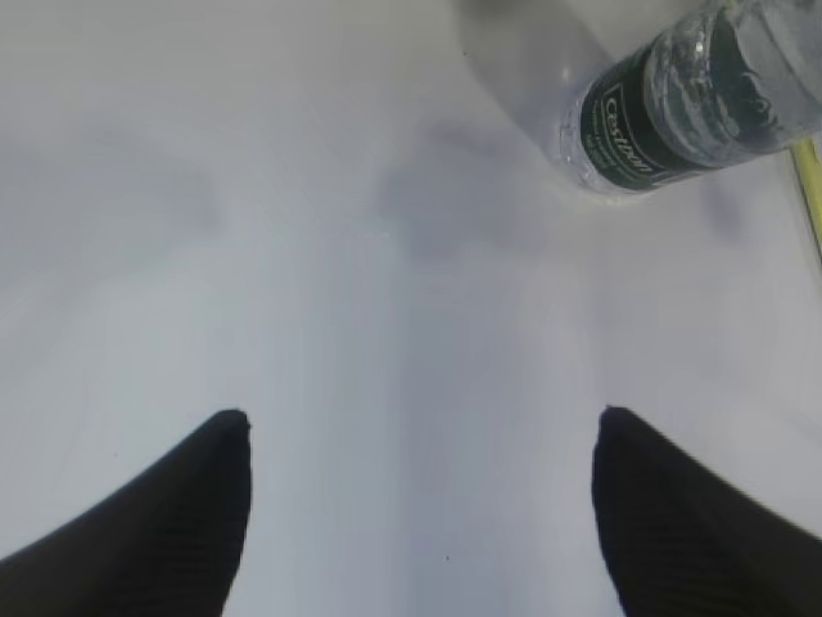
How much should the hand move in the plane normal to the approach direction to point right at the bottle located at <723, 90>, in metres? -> Shift 0.098 metres to the right and 0.058 metres up.
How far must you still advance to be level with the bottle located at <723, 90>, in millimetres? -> Roughly 114 millimetres.
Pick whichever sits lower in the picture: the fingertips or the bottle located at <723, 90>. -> In the picture, the fingertips appear lower than the bottle located at <723, 90>.
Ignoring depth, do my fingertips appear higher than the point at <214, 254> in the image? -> No.
